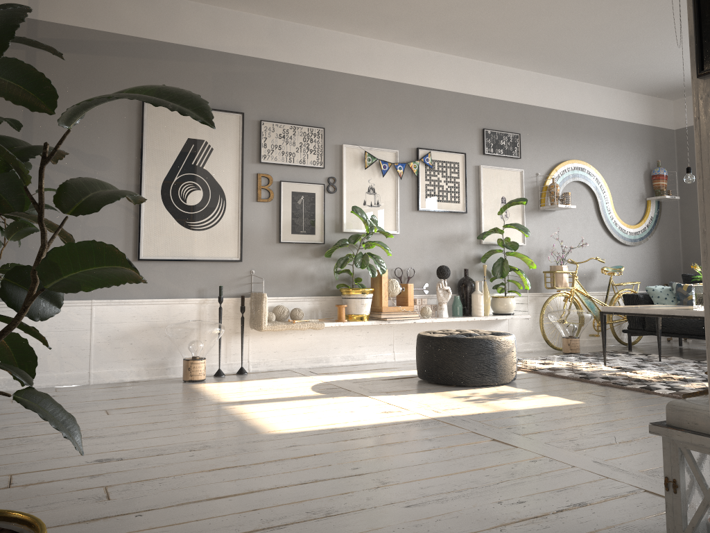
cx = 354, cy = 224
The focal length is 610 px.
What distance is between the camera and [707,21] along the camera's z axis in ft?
4.50

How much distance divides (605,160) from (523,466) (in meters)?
5.52

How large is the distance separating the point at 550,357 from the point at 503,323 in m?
0.67

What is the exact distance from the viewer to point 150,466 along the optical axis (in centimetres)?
243

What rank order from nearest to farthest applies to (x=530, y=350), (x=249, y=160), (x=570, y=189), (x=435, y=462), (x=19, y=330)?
(x=435, y=462) → (x=19, y=330) → (x=249, y=160) → (x=530, y=350) → (x=570, y=189)

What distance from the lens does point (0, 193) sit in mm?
1209

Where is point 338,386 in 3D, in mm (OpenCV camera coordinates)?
(-118, 1119, 4252)

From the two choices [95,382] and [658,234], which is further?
[658,234]

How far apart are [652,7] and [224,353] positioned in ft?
14.9

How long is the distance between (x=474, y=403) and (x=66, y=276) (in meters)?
3.04

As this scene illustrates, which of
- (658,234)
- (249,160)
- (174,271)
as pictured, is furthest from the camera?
(658,234)

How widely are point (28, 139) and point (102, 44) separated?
907 mm

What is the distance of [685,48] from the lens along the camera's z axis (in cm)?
605

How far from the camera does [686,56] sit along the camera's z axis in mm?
6276

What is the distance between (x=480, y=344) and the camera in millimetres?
4187

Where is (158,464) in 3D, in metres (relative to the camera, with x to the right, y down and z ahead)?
(-0.78, 0.96, 2.45)

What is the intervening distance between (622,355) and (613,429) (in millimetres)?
3058

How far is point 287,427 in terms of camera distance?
3.06m

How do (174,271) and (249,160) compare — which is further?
(249,160)

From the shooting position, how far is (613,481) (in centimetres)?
222

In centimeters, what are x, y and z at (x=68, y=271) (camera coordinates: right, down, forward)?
(-47, 8, 101)

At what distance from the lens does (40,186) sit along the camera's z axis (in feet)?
3.36

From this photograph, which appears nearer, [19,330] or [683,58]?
[19,330]
